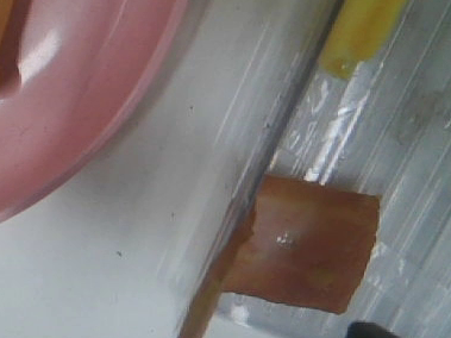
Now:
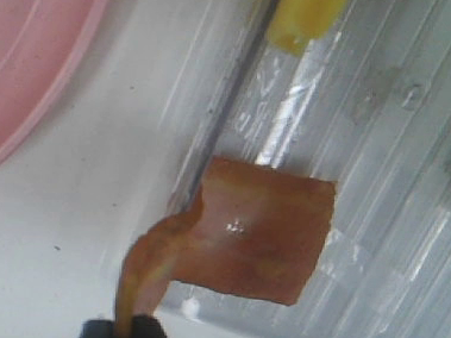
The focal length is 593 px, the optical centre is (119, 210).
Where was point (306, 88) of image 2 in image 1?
[353, 110]
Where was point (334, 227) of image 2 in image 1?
[380, 241]
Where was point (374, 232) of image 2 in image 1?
[418, 247]
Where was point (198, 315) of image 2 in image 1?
[248, 322]
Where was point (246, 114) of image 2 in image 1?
[297, 133]
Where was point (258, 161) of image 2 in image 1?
[307, 177]
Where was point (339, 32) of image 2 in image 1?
[384, 59]
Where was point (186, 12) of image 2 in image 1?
[242, 40]
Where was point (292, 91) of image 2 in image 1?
[340, 112]
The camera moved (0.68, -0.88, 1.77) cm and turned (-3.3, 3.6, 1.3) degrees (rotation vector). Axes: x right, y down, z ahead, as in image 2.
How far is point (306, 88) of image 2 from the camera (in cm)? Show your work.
Match in image 1: (353, 110)
Lens distortion: small
Without the rotation = (353, 110) rotated by (3.3, -3.6, -1.3) degrees = (311, 72)
Parallax in y = 72 - 88 = -16 px
Pixels from centre = 72 - 210 = -138 px
Depth = (focal length × move down - pixels from centre × move ahead) / parallax = (593 × (-0.88) - (-138) × 1.77) / (-16) = (-521.84 - (-244.26)) / (-16) = -277.58 / (-16) = 17.3 cm
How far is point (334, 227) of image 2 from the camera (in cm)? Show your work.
Match in image 1: (380, 241)
Lens distortion: small
Without the rotation = (380, 241) rotated by (3.3, -3.6, -1.3) degrees = (337, 201)
Parallax in y = 201 - 227 = -26 px
Pixels from centre = 201 - 210 = -9 px
Depth = (focal length × move down - pixels from centre × move ahead) / parallax = (593 × (-0.88) - (-9) × 1.77) / (-26) = (-521.84 - (-15.93)) / (-26) = -505.91 / (-26) = 19.5 cm
